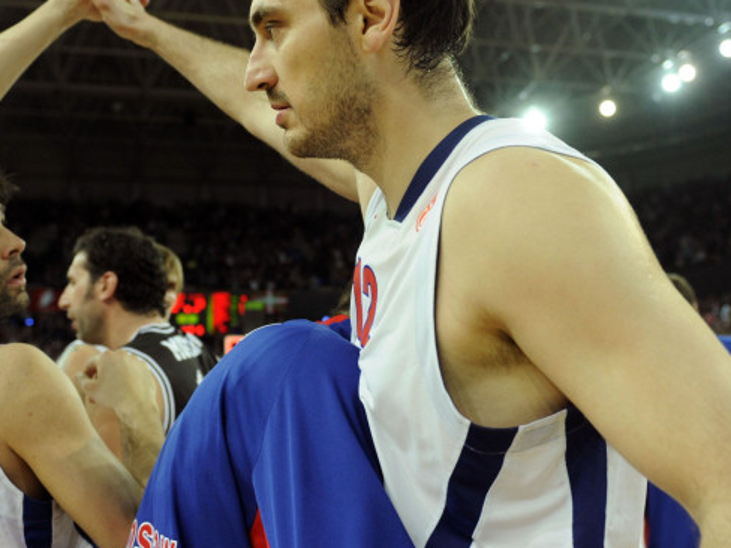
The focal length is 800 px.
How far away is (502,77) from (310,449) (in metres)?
16.9

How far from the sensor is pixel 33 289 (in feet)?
60.2

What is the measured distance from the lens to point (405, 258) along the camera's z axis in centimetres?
119

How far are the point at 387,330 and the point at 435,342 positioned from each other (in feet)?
0.39

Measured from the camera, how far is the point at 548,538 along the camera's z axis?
1.14 meters

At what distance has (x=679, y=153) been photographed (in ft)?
75.7

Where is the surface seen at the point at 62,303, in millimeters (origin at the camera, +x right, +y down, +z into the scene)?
(-1466, 141, 3764)

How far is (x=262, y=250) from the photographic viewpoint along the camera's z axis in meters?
22.0

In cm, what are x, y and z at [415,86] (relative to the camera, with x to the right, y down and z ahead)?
(9, -33, 141)

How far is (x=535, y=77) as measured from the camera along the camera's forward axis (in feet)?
51.4

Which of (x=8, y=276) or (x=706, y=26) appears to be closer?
(x=8, y=276)

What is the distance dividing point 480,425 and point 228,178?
2256 cm

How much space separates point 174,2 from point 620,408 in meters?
14.5

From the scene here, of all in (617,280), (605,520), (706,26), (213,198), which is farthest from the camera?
(213,198)

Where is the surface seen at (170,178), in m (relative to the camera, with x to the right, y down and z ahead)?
(-5.53, -2.69, 22.28)

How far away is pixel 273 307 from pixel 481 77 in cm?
699

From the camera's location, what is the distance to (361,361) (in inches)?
47.0

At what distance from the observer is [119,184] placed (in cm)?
2184

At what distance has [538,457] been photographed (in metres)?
1.12

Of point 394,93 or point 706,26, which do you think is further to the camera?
point 706,26

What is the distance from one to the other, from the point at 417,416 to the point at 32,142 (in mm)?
22169

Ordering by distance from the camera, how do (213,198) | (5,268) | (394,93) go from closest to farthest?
(394,93) → (5,268) → (213,198)

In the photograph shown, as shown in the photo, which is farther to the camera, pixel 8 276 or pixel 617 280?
pixel 8 276
